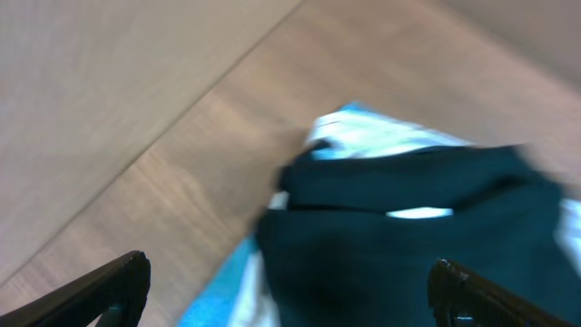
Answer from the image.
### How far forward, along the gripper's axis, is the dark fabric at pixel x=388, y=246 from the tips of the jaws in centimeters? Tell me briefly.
Around 6.4 centimetres to go.

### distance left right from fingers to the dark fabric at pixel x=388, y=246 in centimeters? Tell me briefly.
Around 5.8 centimetres right.

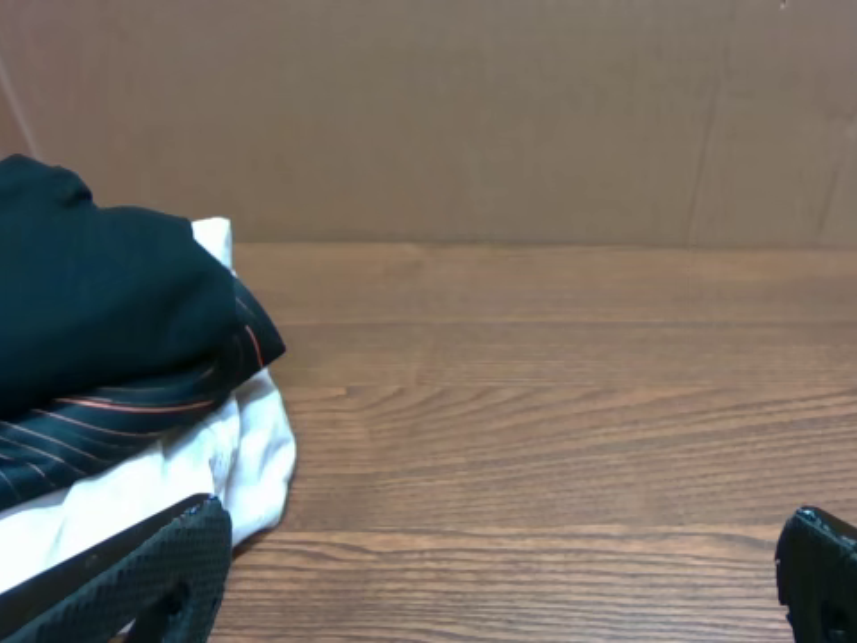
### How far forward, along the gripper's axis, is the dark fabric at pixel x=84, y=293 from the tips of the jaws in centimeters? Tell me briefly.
Around 15.0 centimetres to go.

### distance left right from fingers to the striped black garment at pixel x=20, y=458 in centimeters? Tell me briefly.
Around 18.5 centimetres left.

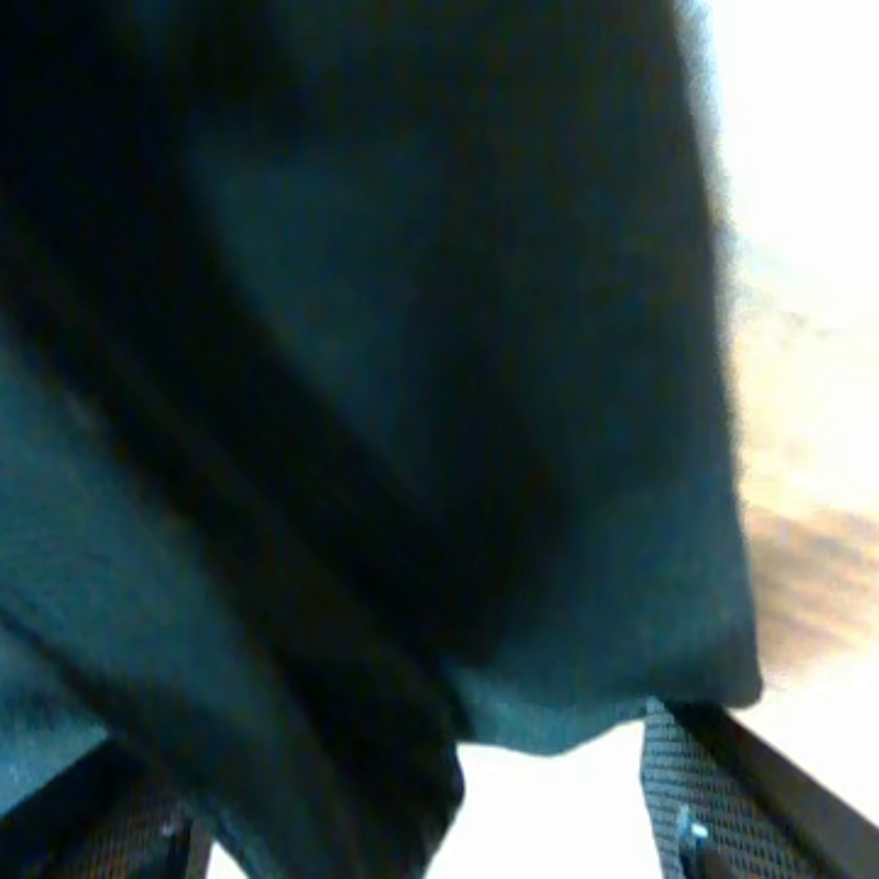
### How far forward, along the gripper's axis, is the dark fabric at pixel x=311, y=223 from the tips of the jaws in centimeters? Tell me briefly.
Around 1.9 centimetres to go.

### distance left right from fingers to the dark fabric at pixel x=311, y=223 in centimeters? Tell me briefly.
Around 1.4 centimetres left.

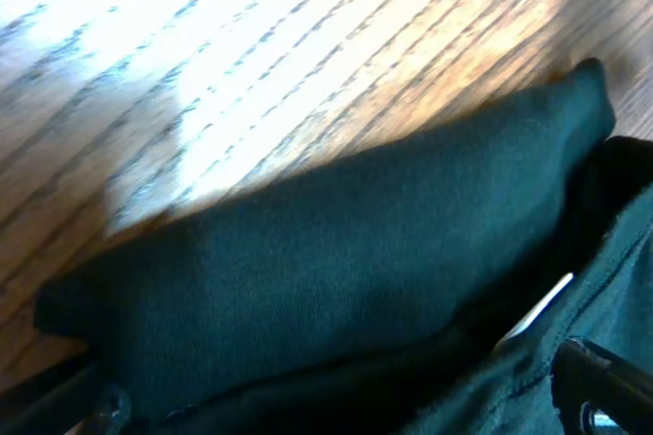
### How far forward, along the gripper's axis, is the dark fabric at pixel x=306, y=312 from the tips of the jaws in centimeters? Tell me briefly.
Around 1.1 centimetres to go.

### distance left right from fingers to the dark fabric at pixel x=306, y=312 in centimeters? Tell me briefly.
Around 1.1 centimetres left.

